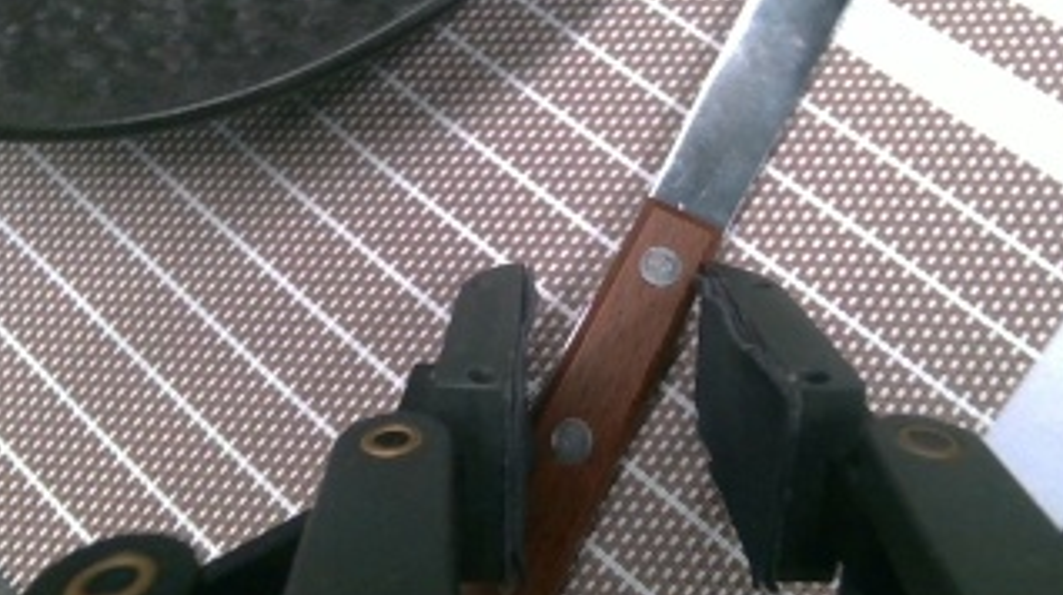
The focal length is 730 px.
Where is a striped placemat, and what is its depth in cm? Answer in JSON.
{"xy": [138, 309], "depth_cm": 12.5}
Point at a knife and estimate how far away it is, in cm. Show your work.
Position in the image: (613, 362)
Edge pixels: (618, 250), (693, 287)
Size in pixels = sqrt((693 - 618)^2 + (287 - 250)^2) = 84 px
Physical size: about 1.1 cm
Distance from the camera = focal length * physical size / size in pixels = 730 * 1.1 / 84 = 9.6 cm
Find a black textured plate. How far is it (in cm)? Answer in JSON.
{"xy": [61, 8], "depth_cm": 11.8}
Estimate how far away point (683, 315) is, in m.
0.097
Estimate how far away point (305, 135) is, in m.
0.128
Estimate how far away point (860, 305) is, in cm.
11.4
